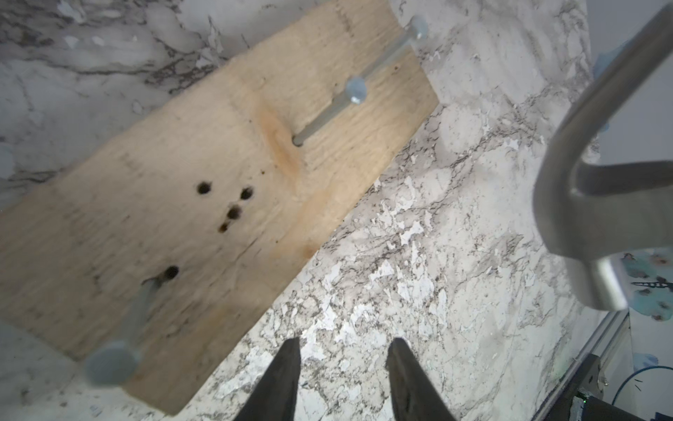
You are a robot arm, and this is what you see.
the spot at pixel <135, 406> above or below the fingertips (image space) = below
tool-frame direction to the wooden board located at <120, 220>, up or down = up
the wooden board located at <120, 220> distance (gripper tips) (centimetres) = 9
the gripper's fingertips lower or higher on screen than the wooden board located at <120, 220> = lower
